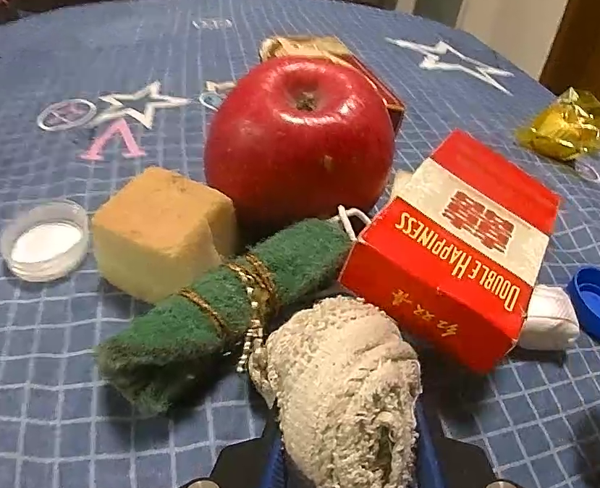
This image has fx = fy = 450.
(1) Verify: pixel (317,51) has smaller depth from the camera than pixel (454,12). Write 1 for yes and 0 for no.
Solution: 1
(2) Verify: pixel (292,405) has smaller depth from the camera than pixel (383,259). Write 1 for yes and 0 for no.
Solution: 1
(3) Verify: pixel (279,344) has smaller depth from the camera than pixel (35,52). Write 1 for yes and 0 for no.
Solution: 1
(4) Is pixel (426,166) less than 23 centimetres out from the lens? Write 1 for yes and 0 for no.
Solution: 1
